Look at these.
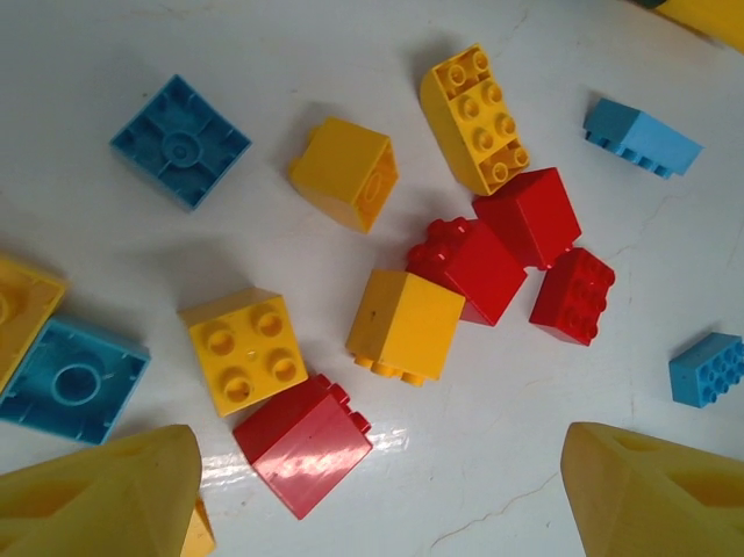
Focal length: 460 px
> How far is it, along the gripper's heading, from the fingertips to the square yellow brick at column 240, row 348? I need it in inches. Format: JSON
{"result_in": 2.1}
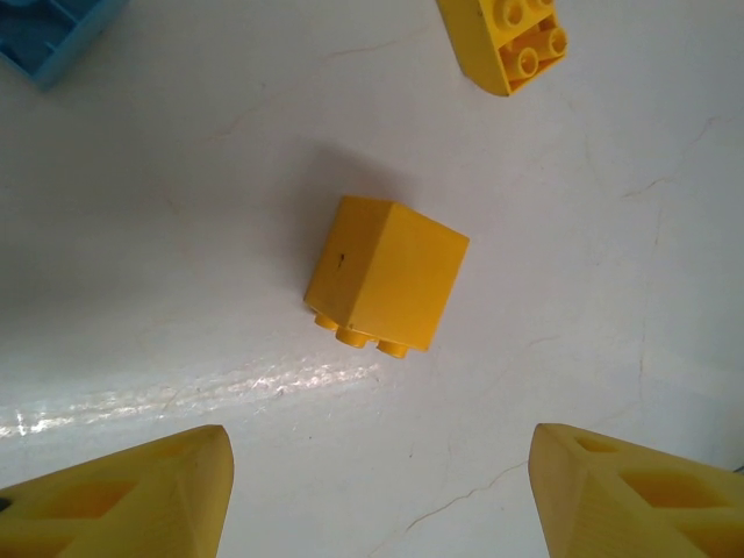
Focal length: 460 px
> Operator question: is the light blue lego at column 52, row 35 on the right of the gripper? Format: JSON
{"result": false}
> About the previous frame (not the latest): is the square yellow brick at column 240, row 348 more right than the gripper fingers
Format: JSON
{"result": false}
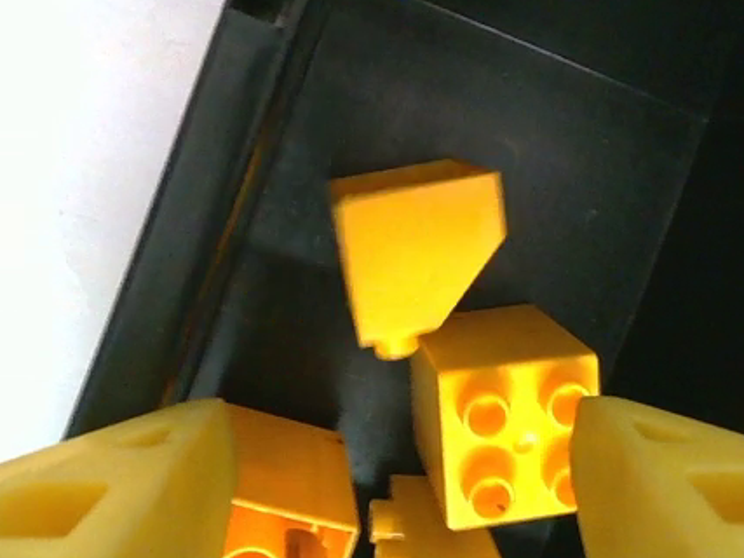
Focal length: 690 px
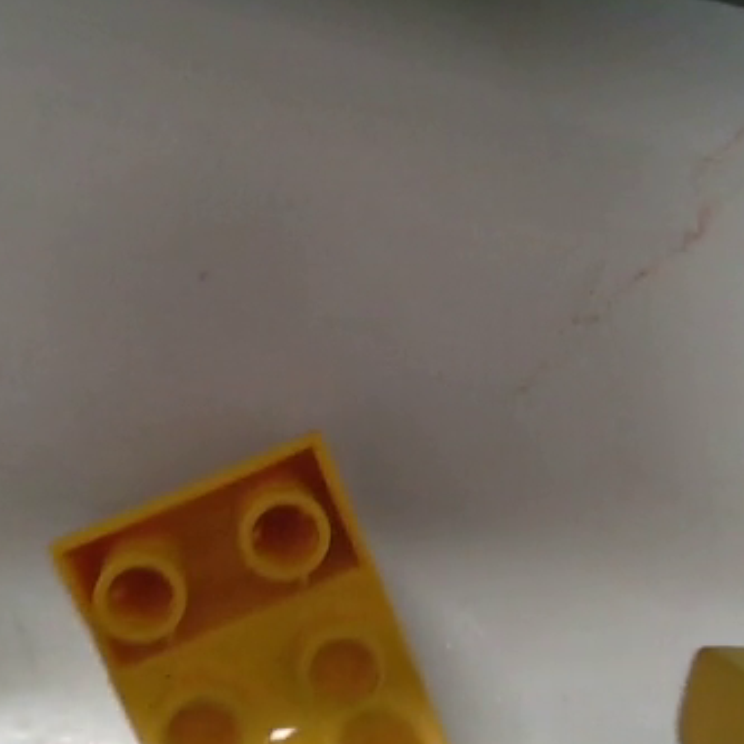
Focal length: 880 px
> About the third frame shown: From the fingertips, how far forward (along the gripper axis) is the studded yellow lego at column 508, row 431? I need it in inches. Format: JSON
{"result_in": 1.0}
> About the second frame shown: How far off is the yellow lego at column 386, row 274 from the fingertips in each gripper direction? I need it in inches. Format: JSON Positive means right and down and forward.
{"right_in": 0.1, "down_in": -0.7, "forward_in": 1.9}
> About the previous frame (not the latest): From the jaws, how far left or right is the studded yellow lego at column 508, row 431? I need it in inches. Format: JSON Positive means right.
{"right_in": 0.8}
